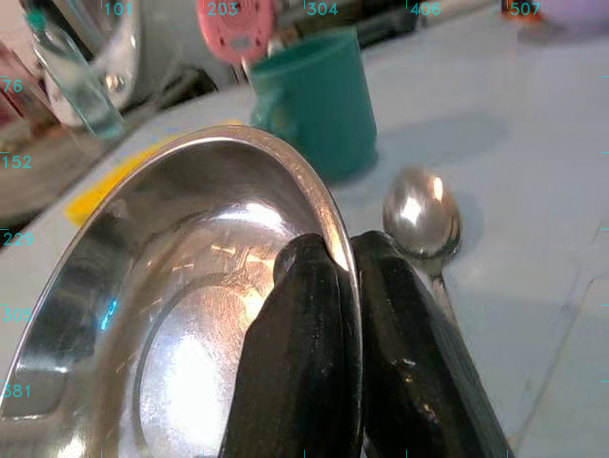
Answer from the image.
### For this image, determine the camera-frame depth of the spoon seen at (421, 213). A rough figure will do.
Around 8 inches

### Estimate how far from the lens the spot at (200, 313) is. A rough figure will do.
Around 6 inches

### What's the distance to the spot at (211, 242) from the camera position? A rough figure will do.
Around 6 inches

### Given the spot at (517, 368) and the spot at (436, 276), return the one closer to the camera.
The spot at (517, 368)

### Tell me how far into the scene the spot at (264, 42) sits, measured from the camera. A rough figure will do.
Around 26 inches

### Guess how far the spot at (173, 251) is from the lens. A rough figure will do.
Around 7 inches

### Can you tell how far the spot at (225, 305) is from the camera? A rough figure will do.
Around 6 inches

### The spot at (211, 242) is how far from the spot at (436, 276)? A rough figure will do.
Around 4 inches

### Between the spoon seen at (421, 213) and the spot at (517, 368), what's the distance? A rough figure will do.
Around 3 inches

